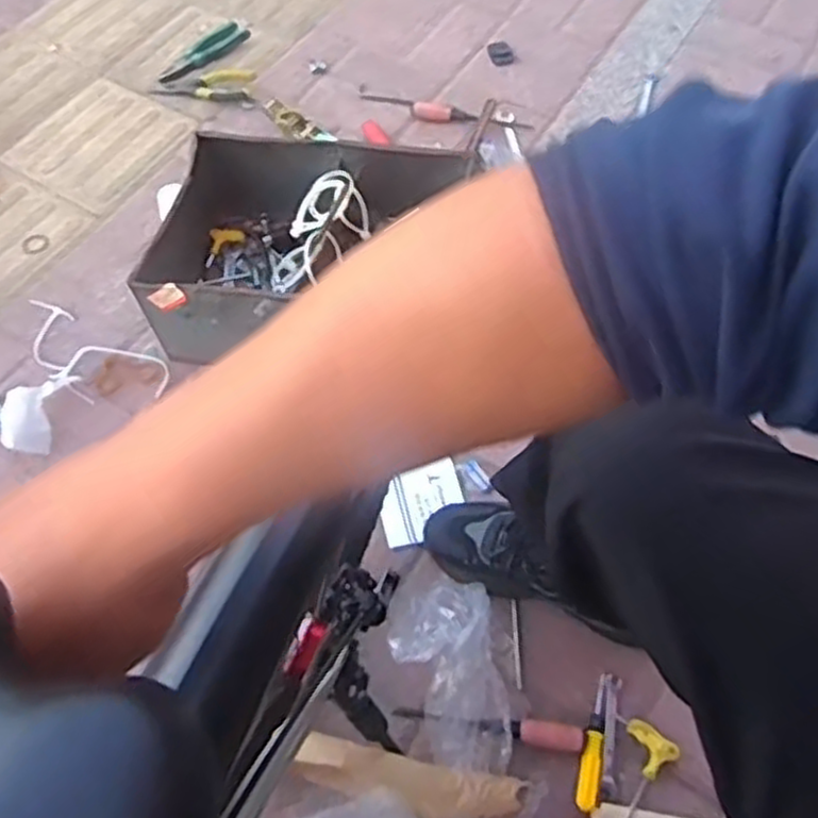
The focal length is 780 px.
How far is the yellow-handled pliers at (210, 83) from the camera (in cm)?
138.5
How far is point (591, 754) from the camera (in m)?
0.83
